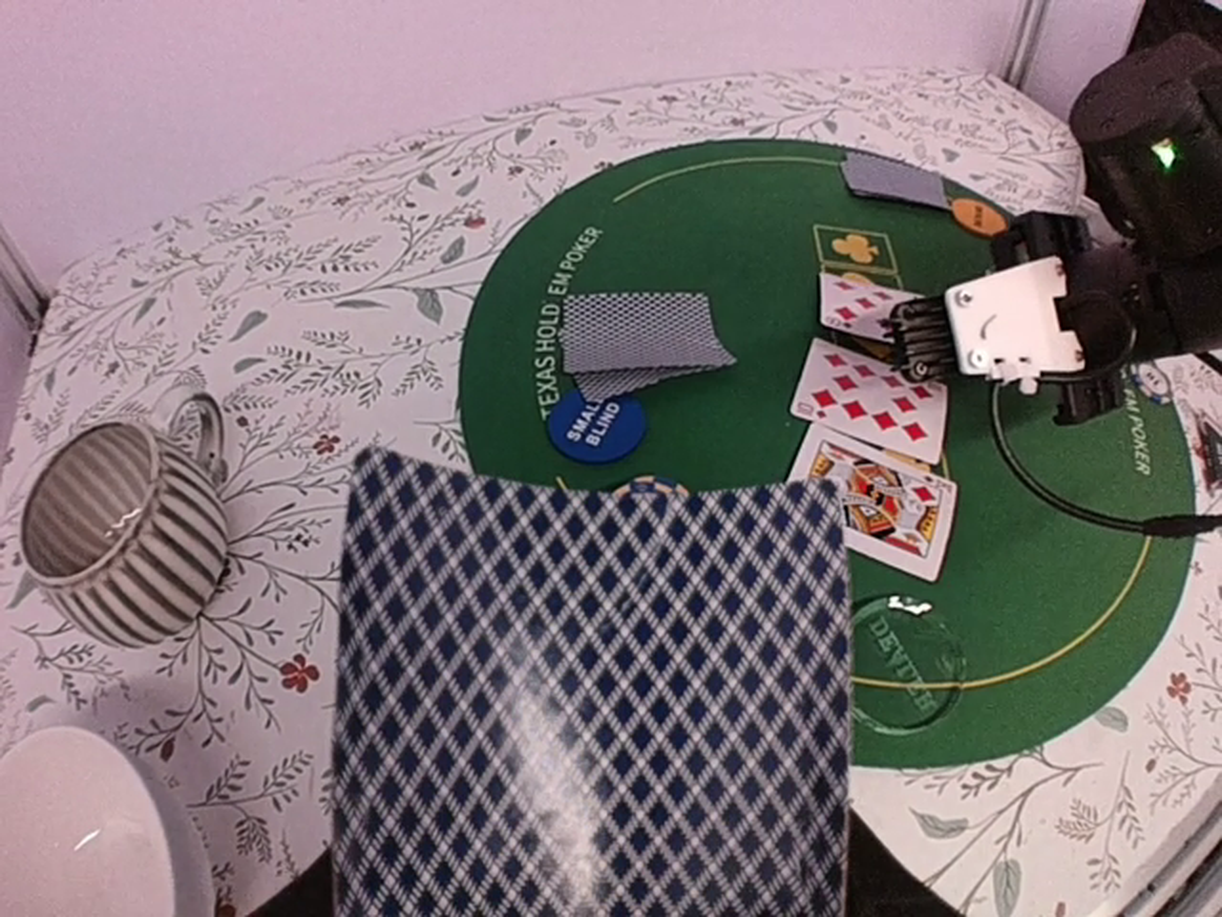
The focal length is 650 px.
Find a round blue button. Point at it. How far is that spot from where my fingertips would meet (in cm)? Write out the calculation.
Where the fingertips would meet: pixel (607, 778), depth ≈ 9.4 cm
Round blue button: pixel (592, 430), depth ≈ 32.2 cm
Forward = object depth − fingertip depth = 32.2 − 9.4 = 22.8 cm
Right of the fingertips ≈ -0.6 cm
Down from the fingertips ≈ -6.1 cm
Straight-line distance = √(forward² + right² + down²) = √(22.8² + (-0.6)² + (-6.1)²) = 23.6 cm
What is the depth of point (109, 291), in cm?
42.7
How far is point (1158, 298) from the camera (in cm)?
20.0
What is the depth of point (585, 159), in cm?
48.6
